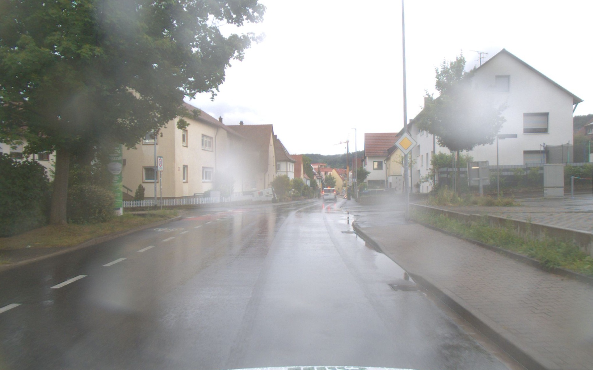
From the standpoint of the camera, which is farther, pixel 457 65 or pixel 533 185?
pixel 533 185

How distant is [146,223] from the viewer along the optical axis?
17483 mm

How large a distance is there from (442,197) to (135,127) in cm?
1278

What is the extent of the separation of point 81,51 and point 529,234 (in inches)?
382

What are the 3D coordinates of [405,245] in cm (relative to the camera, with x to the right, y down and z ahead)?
(246, 143, 1174)

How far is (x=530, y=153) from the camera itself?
1470 inches

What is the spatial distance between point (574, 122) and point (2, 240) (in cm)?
3721

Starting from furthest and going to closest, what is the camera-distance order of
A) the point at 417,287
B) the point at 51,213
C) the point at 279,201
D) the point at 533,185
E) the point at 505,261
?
1. the point at 279,201
2. the point at 533,185
3. the point at 51,213
4. the point at 505,261
5. the point at 417,287

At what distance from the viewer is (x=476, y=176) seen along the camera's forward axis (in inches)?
888

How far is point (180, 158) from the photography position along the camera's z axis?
3914 centimetres

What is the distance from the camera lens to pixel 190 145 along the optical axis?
4159cm

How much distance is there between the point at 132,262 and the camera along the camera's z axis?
968 cm

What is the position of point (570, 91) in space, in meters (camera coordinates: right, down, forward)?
(19.66, -6.34, 36.41)

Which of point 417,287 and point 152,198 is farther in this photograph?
point 152,198

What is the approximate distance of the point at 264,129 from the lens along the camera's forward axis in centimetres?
7403

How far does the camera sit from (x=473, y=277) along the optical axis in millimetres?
7720

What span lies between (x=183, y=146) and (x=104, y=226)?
25.9m

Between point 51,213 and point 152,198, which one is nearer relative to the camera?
point 51,213

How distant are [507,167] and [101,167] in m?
24.8

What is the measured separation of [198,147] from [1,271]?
35.9 metres

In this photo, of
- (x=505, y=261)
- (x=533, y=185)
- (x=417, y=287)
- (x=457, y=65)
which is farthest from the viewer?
(x=533, y=185)

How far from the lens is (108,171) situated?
19917 mm

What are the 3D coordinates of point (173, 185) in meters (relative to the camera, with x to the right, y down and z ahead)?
(-9.80, 0.29, 38.26)
